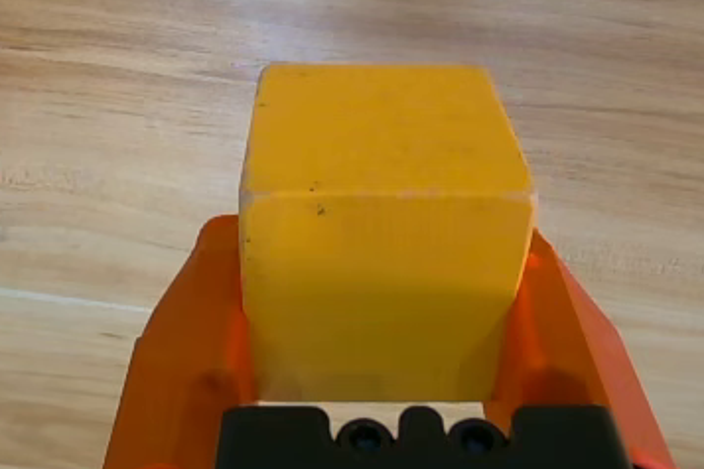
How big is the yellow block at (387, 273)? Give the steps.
True size ≈ 5.3 cm
Edges: (387, 67), (387, 399)
Size in the image = 399 - 67 = 332 px
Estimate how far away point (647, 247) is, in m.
0.27
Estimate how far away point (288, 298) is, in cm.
11.1
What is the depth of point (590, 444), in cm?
7.8
